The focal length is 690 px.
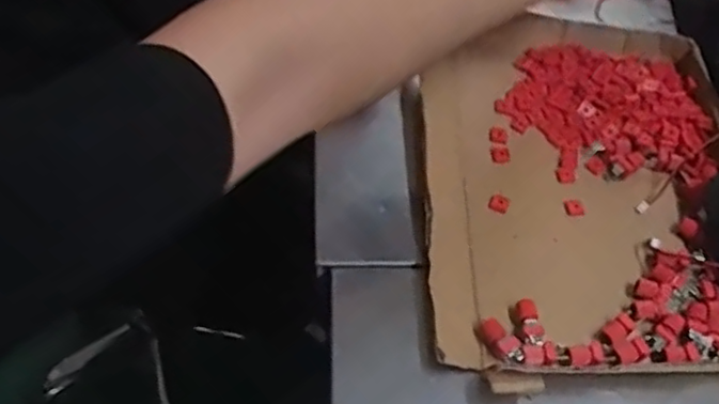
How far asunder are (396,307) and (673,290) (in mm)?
201

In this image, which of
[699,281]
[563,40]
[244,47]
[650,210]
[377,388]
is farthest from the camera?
[563,40]

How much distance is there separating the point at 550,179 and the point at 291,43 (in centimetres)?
25.9

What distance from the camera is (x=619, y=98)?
59.3 cm

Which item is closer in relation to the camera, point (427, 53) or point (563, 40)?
point (427, 53)

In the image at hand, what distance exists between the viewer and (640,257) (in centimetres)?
50.1

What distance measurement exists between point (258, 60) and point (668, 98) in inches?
15.37

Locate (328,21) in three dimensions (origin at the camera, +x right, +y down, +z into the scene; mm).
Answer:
(-15, -95, 384)

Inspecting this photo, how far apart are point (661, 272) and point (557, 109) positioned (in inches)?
6.77

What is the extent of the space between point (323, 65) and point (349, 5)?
0.036 metres

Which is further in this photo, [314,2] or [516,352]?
[516,352]

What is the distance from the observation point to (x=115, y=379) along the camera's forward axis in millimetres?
1252

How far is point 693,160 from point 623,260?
0.118 metres

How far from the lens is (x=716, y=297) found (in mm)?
471

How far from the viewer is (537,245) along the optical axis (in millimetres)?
508

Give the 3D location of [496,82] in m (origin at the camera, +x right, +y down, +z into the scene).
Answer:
(0.118, -0.100, 0.591)

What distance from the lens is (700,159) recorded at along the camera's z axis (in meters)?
0.546

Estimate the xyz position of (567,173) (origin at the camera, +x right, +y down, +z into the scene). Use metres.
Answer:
(0.168, -0.023, 0.546)

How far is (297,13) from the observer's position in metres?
0.377

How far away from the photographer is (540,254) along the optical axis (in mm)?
503

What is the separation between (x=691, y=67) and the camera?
61.3cm

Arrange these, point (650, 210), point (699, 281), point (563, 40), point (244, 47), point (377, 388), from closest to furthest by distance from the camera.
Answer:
point (244, 47), point (377, 388), point (699, 281), point (650, 210), point (563, 40)

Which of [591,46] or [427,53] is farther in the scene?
[591,46]
